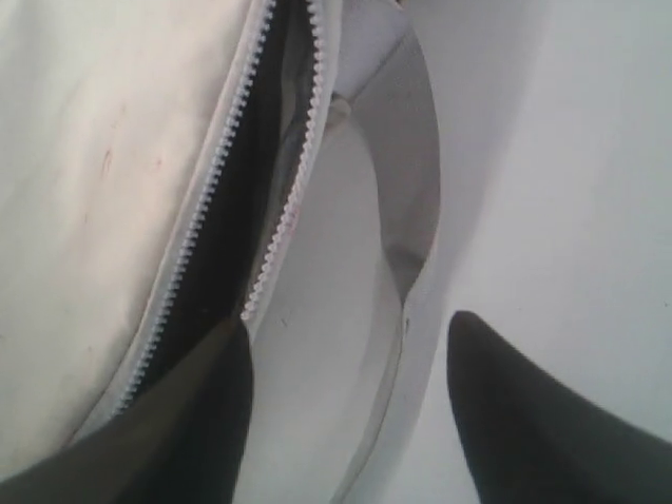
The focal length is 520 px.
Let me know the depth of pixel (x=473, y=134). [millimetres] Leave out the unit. 219
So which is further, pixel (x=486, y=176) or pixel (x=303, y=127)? pixel (x=486, y=176)
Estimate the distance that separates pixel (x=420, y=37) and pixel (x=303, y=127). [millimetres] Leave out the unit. 125
